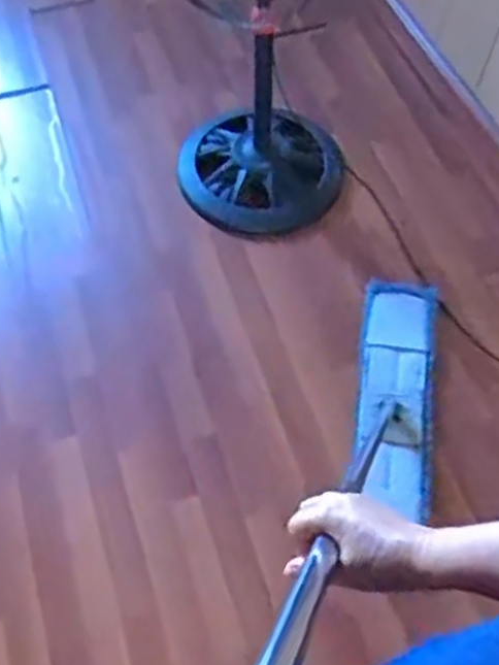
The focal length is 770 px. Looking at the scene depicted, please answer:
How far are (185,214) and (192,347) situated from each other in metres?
0.34

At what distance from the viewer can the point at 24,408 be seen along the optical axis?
1454 mm

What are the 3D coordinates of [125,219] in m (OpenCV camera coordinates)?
(-0.270, -0.245, 1.657)

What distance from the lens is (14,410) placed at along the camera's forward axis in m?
1.45

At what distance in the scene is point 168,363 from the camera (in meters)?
1.51

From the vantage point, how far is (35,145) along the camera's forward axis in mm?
1817

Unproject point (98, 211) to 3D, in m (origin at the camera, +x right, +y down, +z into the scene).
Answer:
(-0.331, -0.264, 1.671)

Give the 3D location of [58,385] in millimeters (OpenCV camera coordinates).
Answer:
(-377, 103, 1492)

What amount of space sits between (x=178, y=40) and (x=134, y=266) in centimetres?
71.4

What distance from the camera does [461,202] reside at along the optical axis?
71.59 inches

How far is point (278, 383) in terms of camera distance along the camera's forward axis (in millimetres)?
1483

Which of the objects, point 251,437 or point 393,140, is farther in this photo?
point 393,140

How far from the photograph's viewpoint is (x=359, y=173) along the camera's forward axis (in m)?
1.78

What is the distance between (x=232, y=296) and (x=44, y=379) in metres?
0.41

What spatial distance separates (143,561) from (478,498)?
2.054ft

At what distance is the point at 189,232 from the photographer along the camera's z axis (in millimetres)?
1663

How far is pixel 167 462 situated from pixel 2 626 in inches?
15.81

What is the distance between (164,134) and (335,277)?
1.848 feet

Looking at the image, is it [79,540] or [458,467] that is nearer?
[79,540]

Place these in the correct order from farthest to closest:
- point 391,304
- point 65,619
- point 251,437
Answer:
point 391,304
point 251,437
point 65,619

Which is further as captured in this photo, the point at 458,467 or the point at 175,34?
the point at 175,34

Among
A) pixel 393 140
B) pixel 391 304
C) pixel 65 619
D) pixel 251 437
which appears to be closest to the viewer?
pixel 65 619

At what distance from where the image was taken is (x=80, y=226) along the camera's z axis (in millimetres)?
1651
